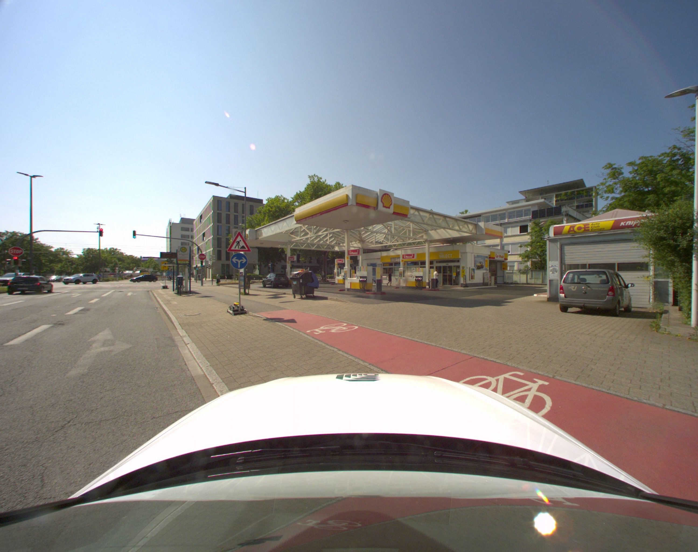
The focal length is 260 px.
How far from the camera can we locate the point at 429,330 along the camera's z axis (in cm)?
641

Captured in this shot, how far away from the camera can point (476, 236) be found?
25.6 metres

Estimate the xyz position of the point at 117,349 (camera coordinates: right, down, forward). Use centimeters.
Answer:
(-495, 155, 547)

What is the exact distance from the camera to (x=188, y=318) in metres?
9.04

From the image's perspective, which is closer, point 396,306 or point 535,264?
point 396,306

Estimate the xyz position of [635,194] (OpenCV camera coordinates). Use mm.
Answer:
(31299, -8788, 29033)

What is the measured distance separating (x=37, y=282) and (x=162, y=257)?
8327 mm

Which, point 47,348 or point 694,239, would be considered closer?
point 47,348

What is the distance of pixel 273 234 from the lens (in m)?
23.6

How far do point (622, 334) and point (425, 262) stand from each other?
22.7 m

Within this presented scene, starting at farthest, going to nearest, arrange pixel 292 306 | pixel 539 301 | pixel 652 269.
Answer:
pixel 539 301 > pixel 292 306 > pixel 652 269

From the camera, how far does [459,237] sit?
26426 mm

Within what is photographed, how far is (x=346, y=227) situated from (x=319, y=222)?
8.72 feet

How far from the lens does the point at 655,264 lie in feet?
24.9

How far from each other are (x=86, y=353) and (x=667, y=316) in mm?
14593

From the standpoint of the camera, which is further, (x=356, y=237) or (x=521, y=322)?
(x=356, y=237)

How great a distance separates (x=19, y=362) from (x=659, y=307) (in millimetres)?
17308

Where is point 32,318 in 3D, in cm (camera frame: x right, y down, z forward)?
(-1161, 157, 944)

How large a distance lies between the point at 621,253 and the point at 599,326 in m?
8.14

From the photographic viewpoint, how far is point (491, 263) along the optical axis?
110 feet

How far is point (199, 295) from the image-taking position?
739 inches

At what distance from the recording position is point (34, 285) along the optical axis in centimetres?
2023

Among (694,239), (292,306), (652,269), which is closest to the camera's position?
(694,239)
